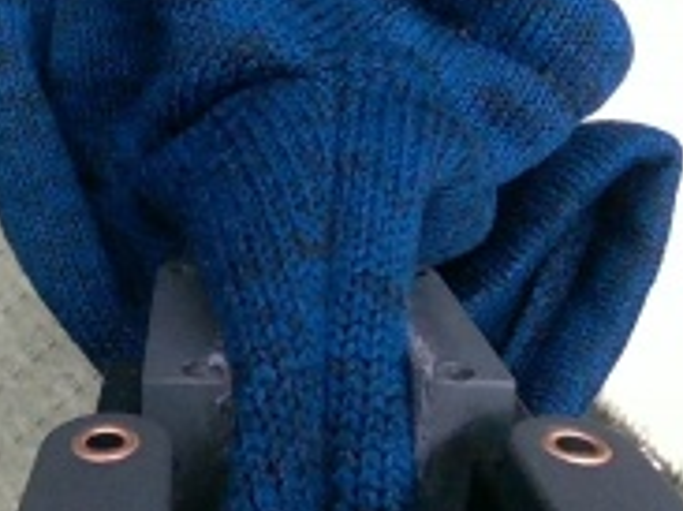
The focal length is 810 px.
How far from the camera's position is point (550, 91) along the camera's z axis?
0.125 m

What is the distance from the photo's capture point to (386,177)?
96mm

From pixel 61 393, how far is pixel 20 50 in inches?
9.37

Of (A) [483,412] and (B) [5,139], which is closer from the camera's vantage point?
(A) [483,412]

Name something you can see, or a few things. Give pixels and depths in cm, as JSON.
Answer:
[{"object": "blue knit garment", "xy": [326, 113], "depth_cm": 9.8}]

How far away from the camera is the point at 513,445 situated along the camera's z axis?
76 mm

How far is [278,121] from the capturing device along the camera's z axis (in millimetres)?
97

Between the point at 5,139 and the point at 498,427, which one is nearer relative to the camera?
the point at 498,427

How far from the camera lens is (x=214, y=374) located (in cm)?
8.3

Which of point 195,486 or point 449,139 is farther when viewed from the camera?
point 449,139

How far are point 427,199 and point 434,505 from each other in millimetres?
36

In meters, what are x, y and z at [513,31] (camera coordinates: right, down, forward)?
(0.024, -0.032, 0.122)

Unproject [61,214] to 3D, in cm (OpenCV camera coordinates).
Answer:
(-4.4, -0.6, 12.2)

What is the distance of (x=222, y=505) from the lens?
8.0 centimetres

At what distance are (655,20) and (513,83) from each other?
1.269 feet

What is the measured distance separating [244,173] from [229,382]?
2.6 centimetres

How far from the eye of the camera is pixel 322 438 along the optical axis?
0.082 m

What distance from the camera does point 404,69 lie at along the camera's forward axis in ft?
0.352
